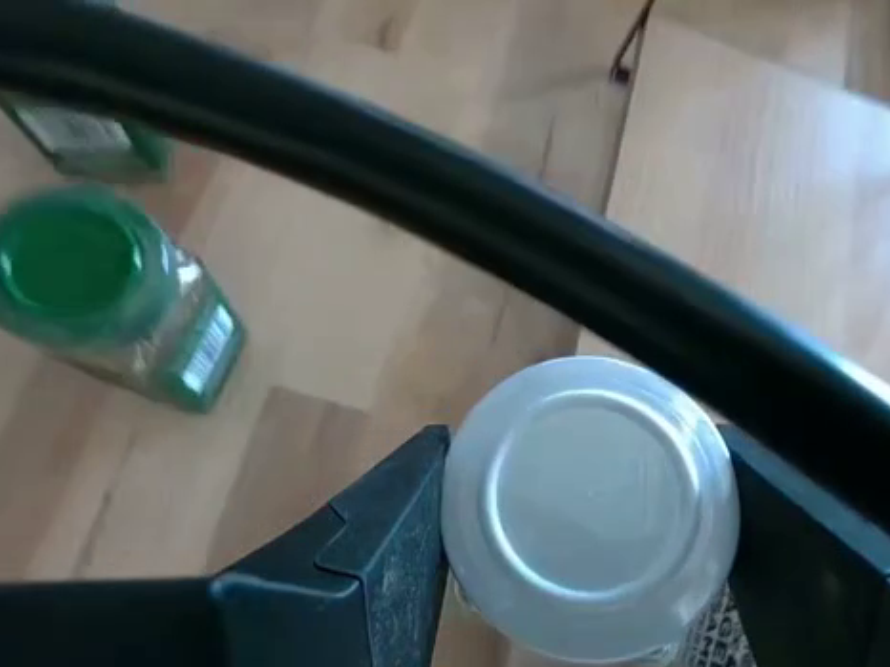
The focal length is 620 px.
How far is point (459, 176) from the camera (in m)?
0.042
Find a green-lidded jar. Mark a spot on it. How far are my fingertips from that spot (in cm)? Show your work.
Where the fingertips would meet: pixel (583, 451), depth ~ 10.9 cm
Green-lidded jar: pixel (88, 285), depth ~ 15.8 cm
Ahead = object depth - fingertip depth = 15.8 - 10.9 = 4.9 cm
Right of the fingertips ~ -12.3 cm
Down from the fingertips ~ -3.4 cm
Distance = sqrt(ahead**2 + right**2 + down**2) = sqrt(4.9**2 + (-12.3)**2 + (-3.4)**2) = 13.7 cm
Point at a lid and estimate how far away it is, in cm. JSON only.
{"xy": [591, 490], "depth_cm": 8.7}
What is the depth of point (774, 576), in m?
0.079
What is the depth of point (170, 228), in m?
0.271
